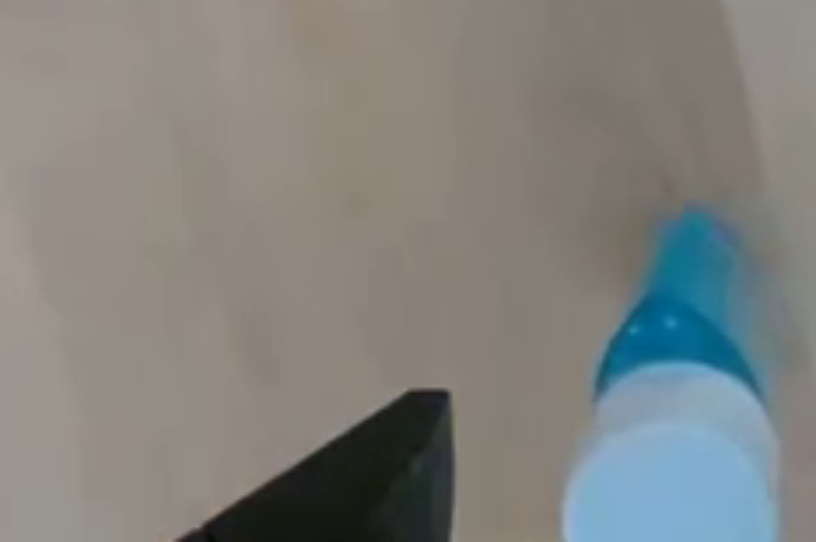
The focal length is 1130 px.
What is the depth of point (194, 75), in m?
0.212
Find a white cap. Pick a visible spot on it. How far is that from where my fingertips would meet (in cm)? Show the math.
Where the fingertips would meet: at (685, 429), depth: about 10.9 cm
White cap: at (667, 498), depth: about 10.3 cm
Ahead = object depth - fingertip depth = 10.3 - 10.9 = -0.6 cm
Right of the fingertips: about -0.2 cm
Down from the fingertips: about 0.5 cm
Distance = sqrt(ahead^2 + right^2 + down^2) = sqrt((-0.6)^2 + (-0.2)^2 + 0.5^2) = 0.8 cm
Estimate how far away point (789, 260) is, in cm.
20.6
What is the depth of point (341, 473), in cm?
8.3
